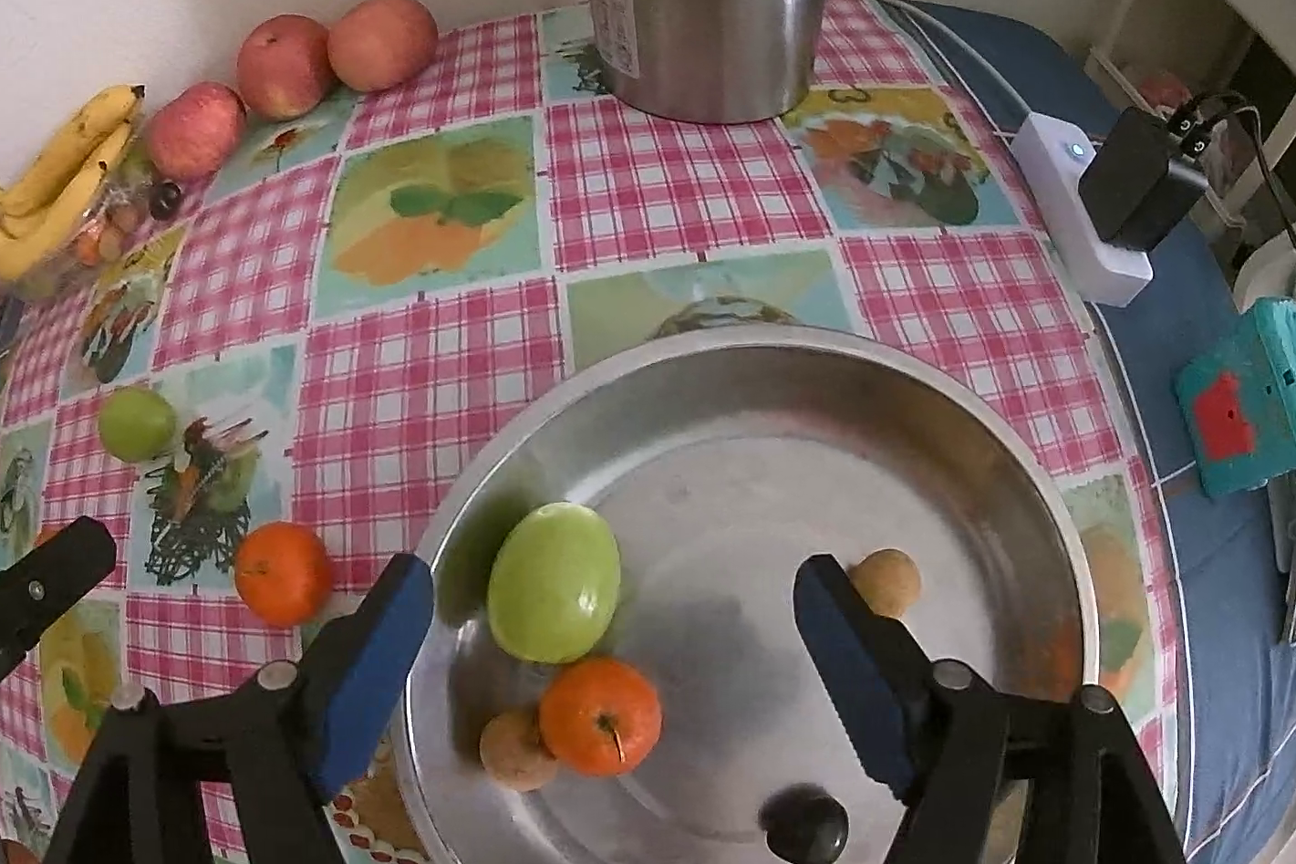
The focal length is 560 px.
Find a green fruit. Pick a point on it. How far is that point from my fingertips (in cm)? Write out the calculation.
Where the fingertips would meet: pixel (614, 568), depth ~ 12.9 cm
Green fruit: pixel (558, 567), depth ~ 15.4 cm
Forward = object depth - fingertip depth = 15.4 - 12.9 = 2.5 cm
Right of the fingertips ~ -1.6 cm
Down from the fingertips ~ 0.7 cm
Straight-line distance = sqrt(forward**2 + right**2 + down**2) = sqrt(2.5**2 + (-1.6)**2 + 0.7**2) = 3.0 cm
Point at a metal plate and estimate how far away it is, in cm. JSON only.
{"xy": [730, 456], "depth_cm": 19.2}
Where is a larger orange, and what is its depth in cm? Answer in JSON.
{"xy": [285, 571], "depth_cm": 16.5}
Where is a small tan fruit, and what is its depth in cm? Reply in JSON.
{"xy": [518, 761], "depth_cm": 14.5}
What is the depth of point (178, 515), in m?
0.209
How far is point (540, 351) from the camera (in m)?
0.218
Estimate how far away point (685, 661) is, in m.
0.171
